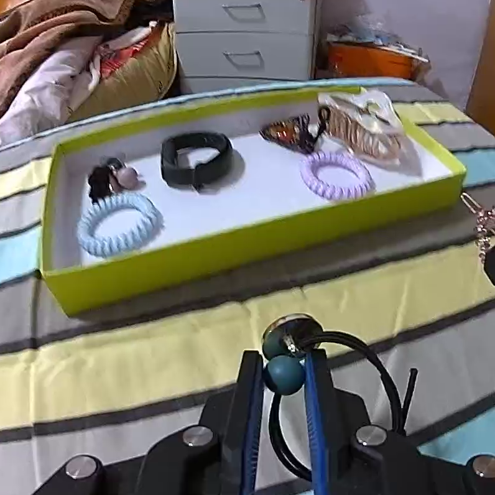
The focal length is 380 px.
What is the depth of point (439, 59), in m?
1.238
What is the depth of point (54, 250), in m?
0.195
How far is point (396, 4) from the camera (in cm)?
111.6
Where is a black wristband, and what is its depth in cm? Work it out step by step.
Position in the image: (206, 173)
Edge pixels: (160, 161), (232, 161)
Size in the image = 232 - 160 = 72 px
Physical size: about 5.1 cm
Depth = focal length * physical size / size in the image = 380 * 5.1 / 72 = 26.9 cm
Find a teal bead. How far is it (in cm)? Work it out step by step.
Position in the image: (285, 372)
Edge pixels: (284, 354), (284, 395)
Size in the image = 395 - 354 = 41 px
Physical size: about 1.3 cm
Depth = focal length * physical size / size in the image = 380 * 1.3 / 41 = 12.0 cm
